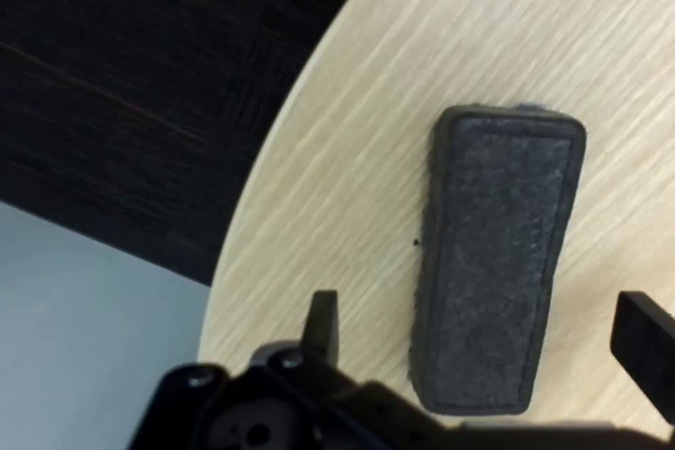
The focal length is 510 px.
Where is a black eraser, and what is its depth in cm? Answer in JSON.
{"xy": [508, 152], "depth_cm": 17.5}
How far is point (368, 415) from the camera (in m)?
0.090
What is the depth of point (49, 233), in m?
0.853
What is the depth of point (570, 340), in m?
0.242
